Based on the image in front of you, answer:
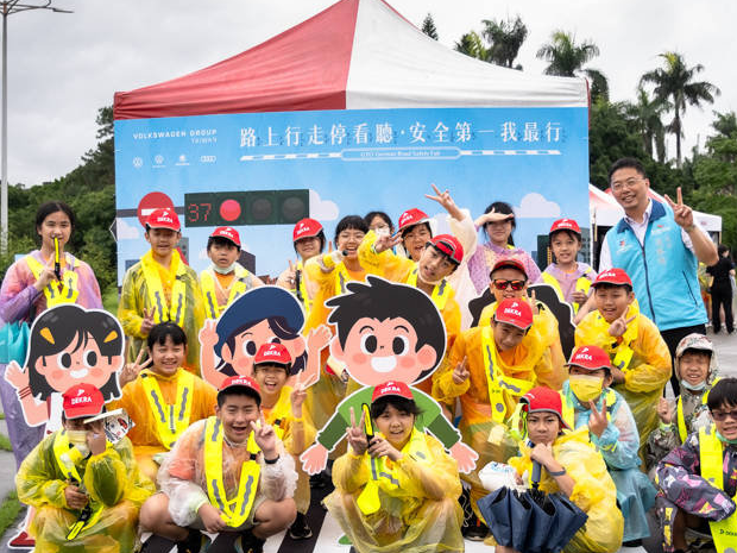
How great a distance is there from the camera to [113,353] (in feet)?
14.7

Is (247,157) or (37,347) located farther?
(247,157)

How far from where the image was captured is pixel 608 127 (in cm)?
3681

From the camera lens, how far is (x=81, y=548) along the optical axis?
3.92 metres

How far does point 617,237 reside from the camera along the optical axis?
518 centimetres

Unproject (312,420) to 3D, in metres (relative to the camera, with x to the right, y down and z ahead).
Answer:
(-0.34, 0.86, 5.08)

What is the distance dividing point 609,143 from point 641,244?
33359 mm

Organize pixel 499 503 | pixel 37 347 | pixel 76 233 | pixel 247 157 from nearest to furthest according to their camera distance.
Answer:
1. pixel 499 503
2. pixel 37 347
3. pixel 247 157
4. pixel 76 233

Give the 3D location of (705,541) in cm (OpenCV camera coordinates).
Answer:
(155, 122, 391)

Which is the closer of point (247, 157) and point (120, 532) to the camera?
point (120, 532)

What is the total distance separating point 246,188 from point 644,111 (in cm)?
4272

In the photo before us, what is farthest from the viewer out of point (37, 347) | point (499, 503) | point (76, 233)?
point (76, 233)

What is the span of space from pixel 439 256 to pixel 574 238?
3.70ft

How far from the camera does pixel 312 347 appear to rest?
4.83m

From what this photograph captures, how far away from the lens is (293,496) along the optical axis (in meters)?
4.11

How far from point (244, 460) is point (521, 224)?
11.5ft

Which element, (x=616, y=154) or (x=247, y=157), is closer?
(x=247, y=157)

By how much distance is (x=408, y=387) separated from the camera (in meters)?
4.12

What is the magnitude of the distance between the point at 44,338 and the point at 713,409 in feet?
10.8

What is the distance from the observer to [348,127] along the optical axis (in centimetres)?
687

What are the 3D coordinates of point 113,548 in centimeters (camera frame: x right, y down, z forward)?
(-119, 127, 397)

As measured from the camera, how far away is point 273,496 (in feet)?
13.3

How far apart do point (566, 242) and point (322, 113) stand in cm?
246
